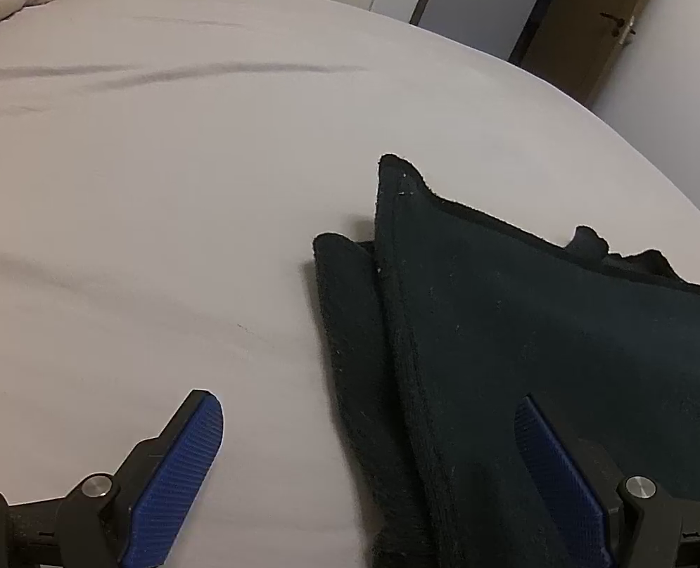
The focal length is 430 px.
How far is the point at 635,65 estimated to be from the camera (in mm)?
1902

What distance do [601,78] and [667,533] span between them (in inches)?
113.19

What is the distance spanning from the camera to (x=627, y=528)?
0.06 metres

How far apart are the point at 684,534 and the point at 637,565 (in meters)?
0.02

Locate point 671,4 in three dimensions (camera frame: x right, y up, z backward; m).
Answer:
(1.825, 1.630, -1.586)

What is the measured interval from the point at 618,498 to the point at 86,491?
0.11 metres

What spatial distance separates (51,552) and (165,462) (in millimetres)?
35

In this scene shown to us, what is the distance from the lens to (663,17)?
5.451ft

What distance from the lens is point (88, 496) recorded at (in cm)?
6.9

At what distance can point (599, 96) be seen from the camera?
2209 millimetres

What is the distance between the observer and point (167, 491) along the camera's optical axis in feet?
0.27

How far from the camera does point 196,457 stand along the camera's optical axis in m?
0.10

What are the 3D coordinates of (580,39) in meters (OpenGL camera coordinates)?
(1.553, 1.686, -2.318)

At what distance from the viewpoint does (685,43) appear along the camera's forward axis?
1.52m

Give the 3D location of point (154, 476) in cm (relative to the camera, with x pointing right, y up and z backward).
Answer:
(-4.1, -4.0, -7.8)

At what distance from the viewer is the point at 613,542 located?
59 mm
